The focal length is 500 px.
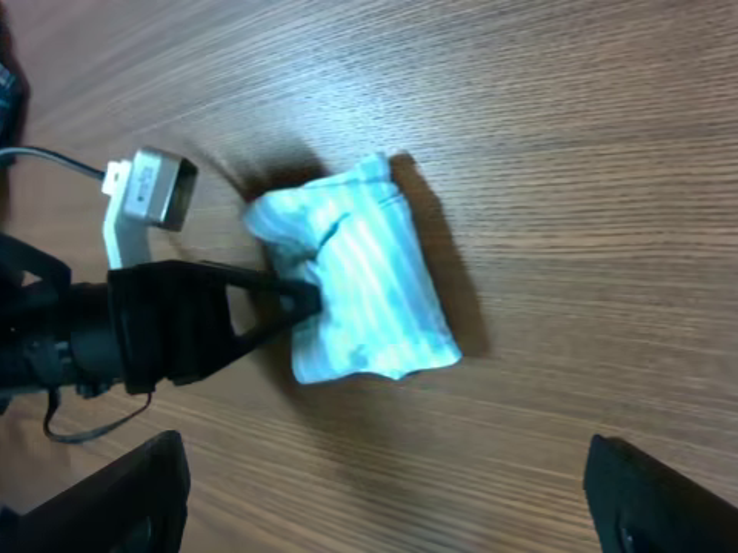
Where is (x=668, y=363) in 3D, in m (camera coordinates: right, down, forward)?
(0.136, 0.039, 0.217)

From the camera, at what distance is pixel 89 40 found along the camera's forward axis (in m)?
0.400

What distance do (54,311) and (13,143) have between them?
1.161ft

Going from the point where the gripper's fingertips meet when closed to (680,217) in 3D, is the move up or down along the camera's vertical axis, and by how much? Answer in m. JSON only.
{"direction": "up", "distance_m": 0.059}

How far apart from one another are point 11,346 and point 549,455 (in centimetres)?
28.2

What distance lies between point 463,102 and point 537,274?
92 millimetres

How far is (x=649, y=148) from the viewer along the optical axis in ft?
0.659

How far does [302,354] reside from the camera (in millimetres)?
319

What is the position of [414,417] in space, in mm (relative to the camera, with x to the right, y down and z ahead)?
(29, 87, 308)

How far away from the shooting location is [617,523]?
8.1 centimetres

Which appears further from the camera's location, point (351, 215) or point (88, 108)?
point (88, 108)

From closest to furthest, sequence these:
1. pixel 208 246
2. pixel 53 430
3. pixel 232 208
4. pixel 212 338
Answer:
1. pixel 212 338
2. pixel 232 208
3. pixel 208 246
4. pixel 53 430

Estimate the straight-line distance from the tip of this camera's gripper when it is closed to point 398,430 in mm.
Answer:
233

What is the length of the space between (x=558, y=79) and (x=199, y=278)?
20.0cm

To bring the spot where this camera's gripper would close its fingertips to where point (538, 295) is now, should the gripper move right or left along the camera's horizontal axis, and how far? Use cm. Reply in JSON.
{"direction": "right", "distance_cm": 8.0}

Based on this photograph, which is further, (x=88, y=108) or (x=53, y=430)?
(x=53, y=430)

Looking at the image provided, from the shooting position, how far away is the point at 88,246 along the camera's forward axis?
478 millimetres

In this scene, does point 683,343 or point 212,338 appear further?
point 212,338

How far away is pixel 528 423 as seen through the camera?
0.869 feet

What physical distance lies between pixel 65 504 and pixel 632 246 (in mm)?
219

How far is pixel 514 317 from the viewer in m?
0.254

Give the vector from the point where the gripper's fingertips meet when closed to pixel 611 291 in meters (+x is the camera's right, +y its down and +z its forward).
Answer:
(0.107, -0.028, 0.129)

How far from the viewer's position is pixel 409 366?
27.6 cm

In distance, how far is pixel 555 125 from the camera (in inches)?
8.65

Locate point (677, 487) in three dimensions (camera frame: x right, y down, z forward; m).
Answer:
(0.044, 0.030, 0.068)

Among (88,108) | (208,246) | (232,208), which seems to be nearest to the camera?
(232,208)

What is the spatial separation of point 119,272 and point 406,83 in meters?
0.173
